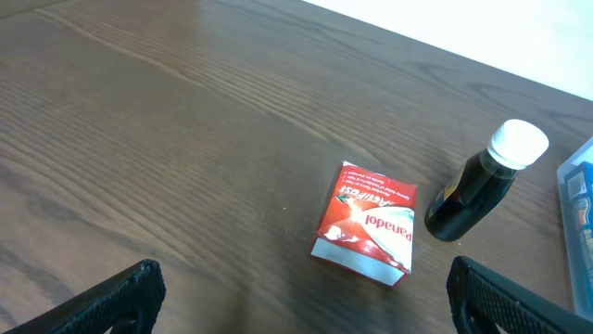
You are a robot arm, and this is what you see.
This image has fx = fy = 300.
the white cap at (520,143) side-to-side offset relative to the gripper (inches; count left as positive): -5.8
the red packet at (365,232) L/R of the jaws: right
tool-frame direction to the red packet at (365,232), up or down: down
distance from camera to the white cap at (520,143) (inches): 7.7
